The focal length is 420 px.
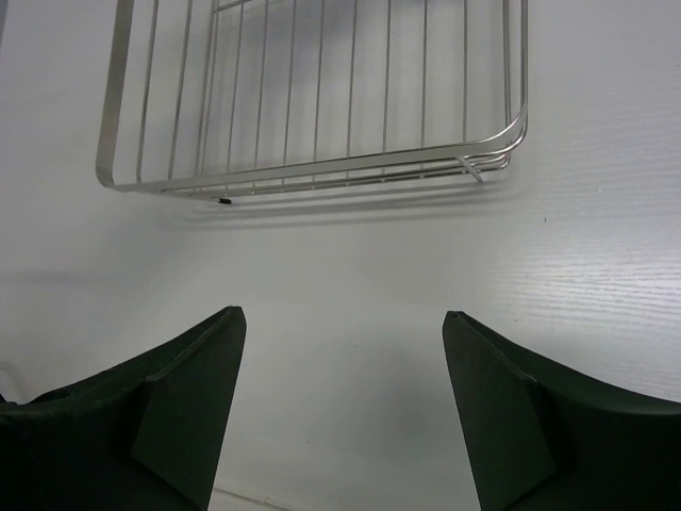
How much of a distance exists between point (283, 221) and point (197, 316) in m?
0.127

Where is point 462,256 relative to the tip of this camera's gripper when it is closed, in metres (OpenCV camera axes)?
(0.086, -0.025, 0.155)

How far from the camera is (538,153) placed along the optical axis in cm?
29.1

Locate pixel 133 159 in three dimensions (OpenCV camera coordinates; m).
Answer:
(-0.244, -0.115, 0.472)

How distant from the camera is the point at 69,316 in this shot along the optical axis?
1.587 feet

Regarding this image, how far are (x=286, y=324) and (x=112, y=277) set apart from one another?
236 millimetres

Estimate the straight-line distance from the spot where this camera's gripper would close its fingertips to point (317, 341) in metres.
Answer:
0.200

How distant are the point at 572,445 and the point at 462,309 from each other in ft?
0.779

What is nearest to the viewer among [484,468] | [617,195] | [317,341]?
[484,468]

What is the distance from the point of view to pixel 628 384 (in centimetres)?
25.1

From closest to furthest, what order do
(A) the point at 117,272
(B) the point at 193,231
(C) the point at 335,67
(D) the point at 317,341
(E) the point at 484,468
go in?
(E) the point at 484,468 → (D) the point at 317,341 → (C) the point at 335,67 → (B) the point at 193,231 → (A) the point at 117,272

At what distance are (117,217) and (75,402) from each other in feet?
1.516

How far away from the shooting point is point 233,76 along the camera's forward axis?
0.424 m

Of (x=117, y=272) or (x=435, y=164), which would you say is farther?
(x=117, y=272)

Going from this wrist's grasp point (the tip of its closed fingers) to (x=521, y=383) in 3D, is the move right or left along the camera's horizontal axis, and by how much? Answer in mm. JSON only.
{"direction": "right", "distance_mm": 38}

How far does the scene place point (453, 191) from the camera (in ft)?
1.026

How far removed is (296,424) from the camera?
34.0 centimetres

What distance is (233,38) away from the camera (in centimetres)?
43.2

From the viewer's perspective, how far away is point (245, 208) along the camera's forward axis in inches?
15.52

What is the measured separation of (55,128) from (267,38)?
0.338 meters

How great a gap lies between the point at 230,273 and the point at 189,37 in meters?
0.277

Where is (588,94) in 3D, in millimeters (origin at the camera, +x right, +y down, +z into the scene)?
(164, -114, 283)

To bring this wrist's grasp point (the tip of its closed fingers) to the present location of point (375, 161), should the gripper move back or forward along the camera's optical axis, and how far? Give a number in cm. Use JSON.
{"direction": "forward", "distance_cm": 7.2}

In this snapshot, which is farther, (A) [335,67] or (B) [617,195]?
(A) [335,67]

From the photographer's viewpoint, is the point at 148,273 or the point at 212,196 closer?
the point at 212,196

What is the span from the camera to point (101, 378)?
0.086m

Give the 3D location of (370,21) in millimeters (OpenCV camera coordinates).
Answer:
(20, -209, 364)
